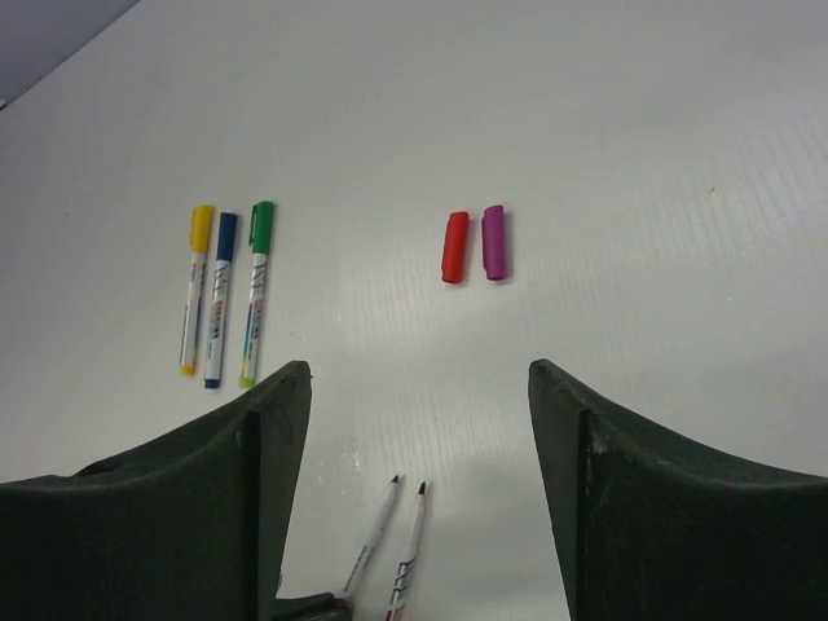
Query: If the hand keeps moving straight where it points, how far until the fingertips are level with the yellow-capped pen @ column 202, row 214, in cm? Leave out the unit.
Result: 24.7
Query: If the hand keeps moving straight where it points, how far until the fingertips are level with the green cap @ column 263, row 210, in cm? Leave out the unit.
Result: 22.1
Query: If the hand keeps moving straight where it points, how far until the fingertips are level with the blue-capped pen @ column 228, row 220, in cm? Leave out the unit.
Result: 23.0
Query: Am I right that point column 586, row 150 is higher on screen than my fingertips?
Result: yes
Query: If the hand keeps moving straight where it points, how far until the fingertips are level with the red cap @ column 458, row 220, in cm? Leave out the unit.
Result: 15.0
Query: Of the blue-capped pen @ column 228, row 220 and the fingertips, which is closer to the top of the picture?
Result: the blue-capped pen @ column 228, row 220
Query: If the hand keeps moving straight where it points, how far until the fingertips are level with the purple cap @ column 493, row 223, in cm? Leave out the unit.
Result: 14.0
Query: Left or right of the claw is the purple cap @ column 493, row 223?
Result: right
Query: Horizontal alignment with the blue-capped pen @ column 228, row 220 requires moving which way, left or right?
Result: left
